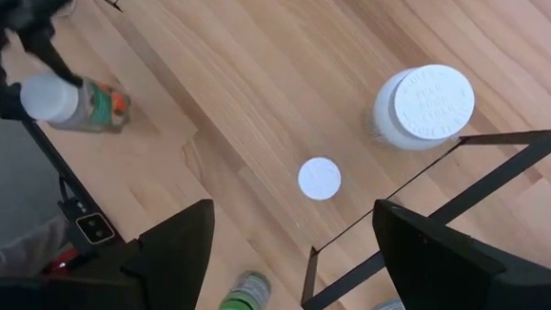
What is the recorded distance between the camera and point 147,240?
7.1 centimetres

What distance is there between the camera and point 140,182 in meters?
0.44

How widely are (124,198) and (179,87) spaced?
184mm

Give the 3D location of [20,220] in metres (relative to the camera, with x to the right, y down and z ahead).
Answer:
(-1.228, 0.314, 1.437)

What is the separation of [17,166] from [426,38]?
70.61 inches

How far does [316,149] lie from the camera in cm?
35.5

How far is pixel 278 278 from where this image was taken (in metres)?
0.41

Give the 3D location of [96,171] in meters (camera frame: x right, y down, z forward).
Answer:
(-0.270, 0.025, 0.457)

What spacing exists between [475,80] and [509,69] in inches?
1.48

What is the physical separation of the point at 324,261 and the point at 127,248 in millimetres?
367

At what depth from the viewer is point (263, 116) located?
36.5cm

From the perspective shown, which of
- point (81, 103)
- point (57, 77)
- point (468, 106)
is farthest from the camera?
point (81, 103)

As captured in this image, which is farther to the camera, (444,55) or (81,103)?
(444,55)

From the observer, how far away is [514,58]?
0.36 metres

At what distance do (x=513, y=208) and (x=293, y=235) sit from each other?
263 mm

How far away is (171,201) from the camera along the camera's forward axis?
1.426 ft

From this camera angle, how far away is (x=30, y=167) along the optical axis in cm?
142.9

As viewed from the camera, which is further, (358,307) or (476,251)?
(358,307)

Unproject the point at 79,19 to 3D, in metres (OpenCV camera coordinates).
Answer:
(-0.298, -0.206, 0.460)

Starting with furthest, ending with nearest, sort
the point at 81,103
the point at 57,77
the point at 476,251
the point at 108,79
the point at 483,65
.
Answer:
the point at 108,79, the point at 483,65, the point at 81,103, the point at 57,77, the point at 476,251

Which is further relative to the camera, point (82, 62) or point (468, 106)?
point (82, 62)

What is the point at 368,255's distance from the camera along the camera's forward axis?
1.277ft

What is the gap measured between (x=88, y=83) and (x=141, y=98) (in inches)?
4.53
